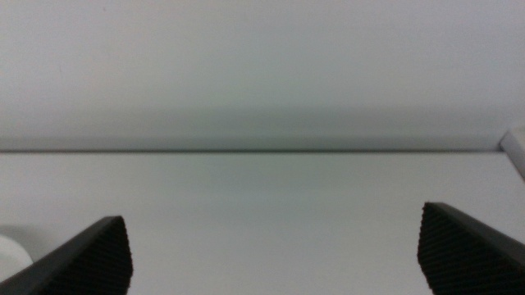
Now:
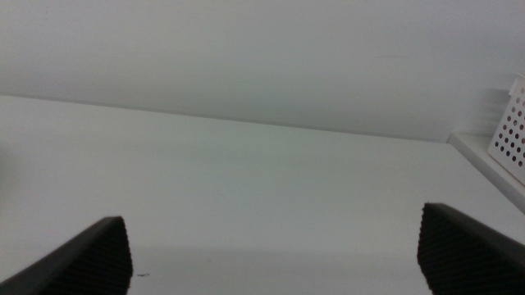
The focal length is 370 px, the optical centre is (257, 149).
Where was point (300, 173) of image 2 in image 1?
[336, 227]
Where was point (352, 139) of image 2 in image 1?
[395, 159]
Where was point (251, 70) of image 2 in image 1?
[280, 94]
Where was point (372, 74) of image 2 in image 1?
[420, 80]
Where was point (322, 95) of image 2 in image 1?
[362, 106]
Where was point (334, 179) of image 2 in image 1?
[372, 231]
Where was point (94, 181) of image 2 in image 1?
[140, 273]
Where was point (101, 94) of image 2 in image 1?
[134, 133]
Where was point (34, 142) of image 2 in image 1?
[82, 225]
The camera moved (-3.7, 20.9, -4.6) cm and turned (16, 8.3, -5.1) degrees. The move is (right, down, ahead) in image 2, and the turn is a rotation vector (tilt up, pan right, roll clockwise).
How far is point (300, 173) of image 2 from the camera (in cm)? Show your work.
Same point in image 1: (336, 227)
Lens distortion: small
Corrected for the turn = (336, 227) rotated by (-16, -8.3, 5.1) degrees = (274, 347)
Disparity in y = 347 - 173 = 174 px
Pixels from centre = 347 - 149 = 198 px
Depth = (focal length * move down - pixels from centre * move ahead) / disparity = (370 * 20.9 - 198 * (-4.6)) / 174 = (7733 - (-910.8)) / 174 = 8643.8 / 174 = 49.7 cm
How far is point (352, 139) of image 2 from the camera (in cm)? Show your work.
Same point in image 1: (395, 159)
Lens distortion: small
Corrected for the turn = (395, 159) rotated by (-16, -8.3, 5.1) degrees = (336, 274)
Disparity in y = 274 - 139 = 135 px
Pixels from centre = 274 - 149 = 125 px
Depth = (focal length * move down - pixels from centre * move ahead) / disparity = (370 * 20.9 - 125 * (-4.6)) / 135 = (7733 - (-575)) / 135 = 8308 / 135 = 61.5 cm
